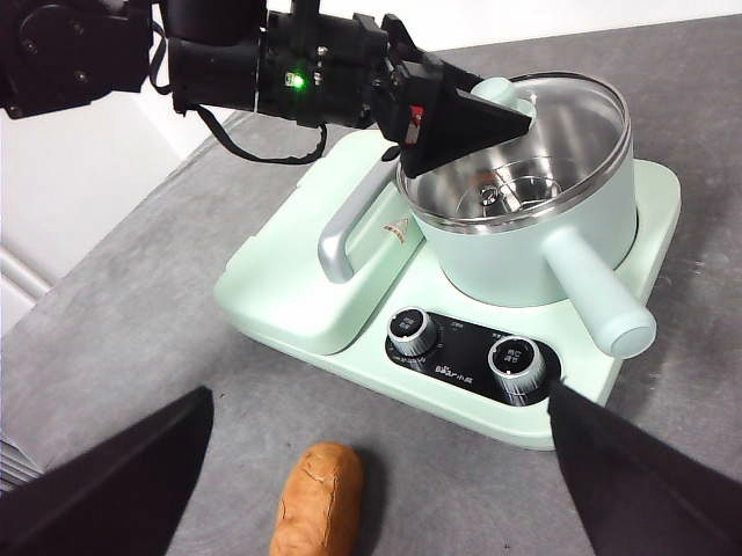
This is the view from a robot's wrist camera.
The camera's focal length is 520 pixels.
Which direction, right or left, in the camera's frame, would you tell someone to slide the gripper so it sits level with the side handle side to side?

Right

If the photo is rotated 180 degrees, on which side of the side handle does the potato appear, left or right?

Right

